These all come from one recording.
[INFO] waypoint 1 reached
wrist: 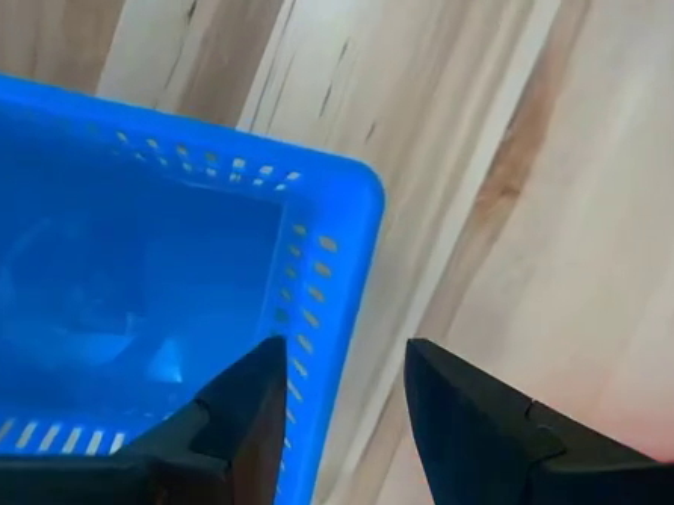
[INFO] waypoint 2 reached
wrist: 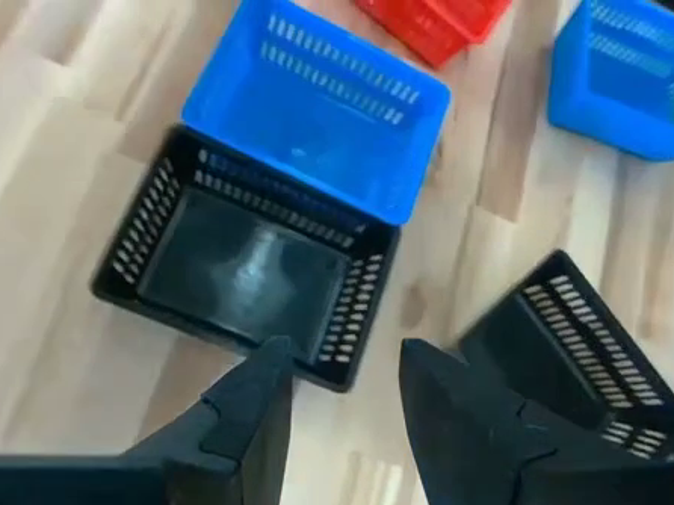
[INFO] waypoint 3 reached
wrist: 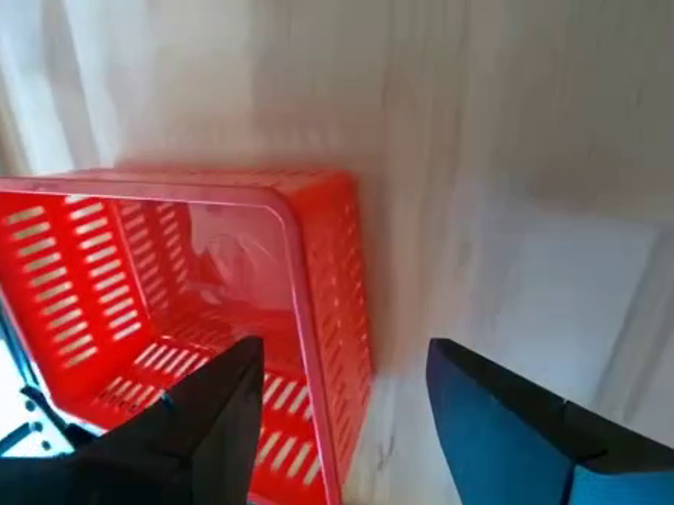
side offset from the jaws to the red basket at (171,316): left: 8.1 cm
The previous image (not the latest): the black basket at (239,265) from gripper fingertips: 23.8 cm
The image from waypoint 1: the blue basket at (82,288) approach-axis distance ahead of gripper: 5.9 cm
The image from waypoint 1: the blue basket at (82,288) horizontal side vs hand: left
